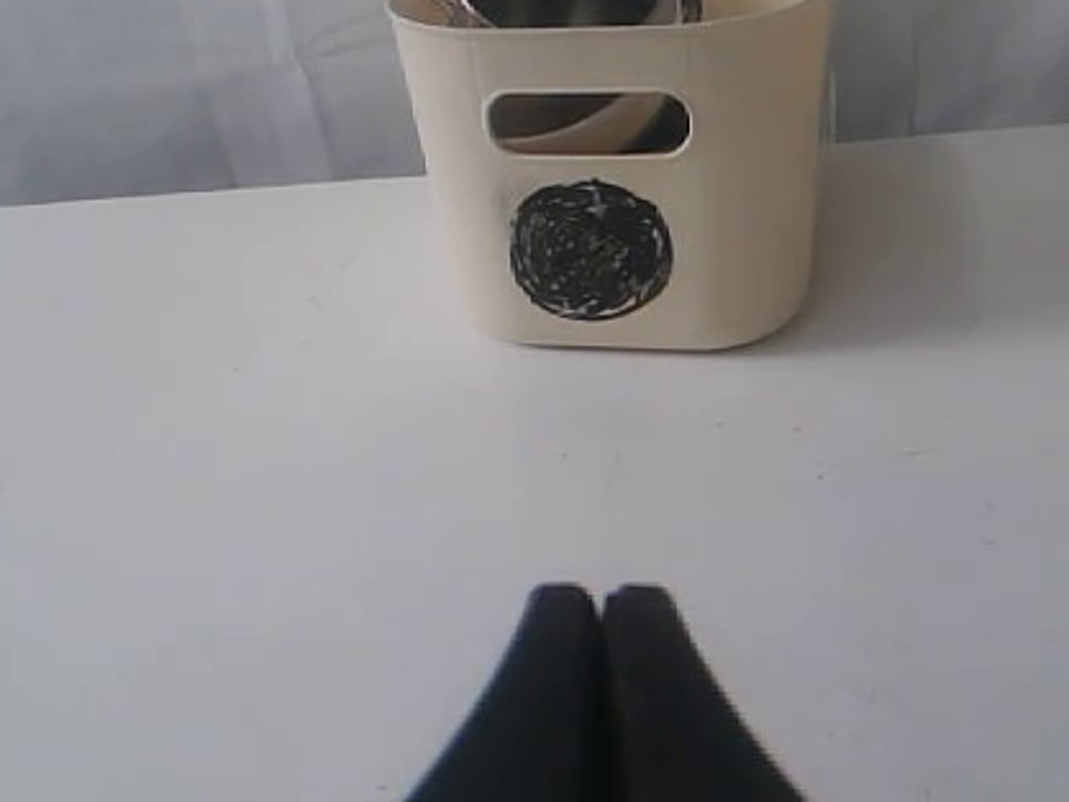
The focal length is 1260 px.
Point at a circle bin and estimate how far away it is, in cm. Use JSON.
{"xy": [680, 249], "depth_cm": 49.2}
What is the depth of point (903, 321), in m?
0.53
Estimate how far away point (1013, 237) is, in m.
0.59
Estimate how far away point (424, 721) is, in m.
0.36
